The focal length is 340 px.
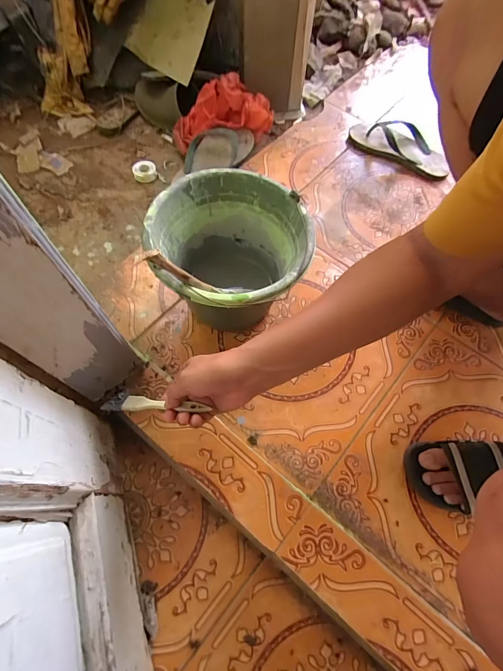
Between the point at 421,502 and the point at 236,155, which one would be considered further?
the point at 236,155

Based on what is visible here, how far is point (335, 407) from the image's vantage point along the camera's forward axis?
559 mm

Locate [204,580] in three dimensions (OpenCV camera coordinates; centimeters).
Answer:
(-6.9, 36.5, 46.6)

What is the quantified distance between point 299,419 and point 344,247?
0.376 m

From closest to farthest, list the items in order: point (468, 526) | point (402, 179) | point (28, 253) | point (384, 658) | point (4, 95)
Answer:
point (28, 253), point (384, 658), point (468, 526), point (402, 179), point (4, 95)

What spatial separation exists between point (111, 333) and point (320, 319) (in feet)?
0.857

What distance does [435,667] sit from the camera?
14.89 inches

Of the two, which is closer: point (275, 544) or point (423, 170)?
point (275, 544)

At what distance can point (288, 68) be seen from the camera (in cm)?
84.9

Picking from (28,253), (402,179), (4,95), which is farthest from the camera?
(4,95)

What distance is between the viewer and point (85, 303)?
1.230ft

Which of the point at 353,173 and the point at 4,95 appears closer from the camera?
the point at 353,173

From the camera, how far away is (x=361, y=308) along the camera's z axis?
1.223 feet

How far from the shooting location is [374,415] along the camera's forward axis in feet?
1.821

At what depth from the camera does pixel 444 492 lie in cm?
48.1

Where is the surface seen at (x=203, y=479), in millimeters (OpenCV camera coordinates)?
(-70, 213, 475)

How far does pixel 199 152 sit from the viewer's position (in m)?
0.803

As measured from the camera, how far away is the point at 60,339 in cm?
37.5

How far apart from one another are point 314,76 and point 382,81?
0.193 metres

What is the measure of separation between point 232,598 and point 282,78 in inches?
41.98

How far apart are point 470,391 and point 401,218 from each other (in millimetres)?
395

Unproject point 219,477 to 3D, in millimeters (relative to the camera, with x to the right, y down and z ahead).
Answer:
(-47, 212, 478)

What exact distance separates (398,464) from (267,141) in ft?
2.649
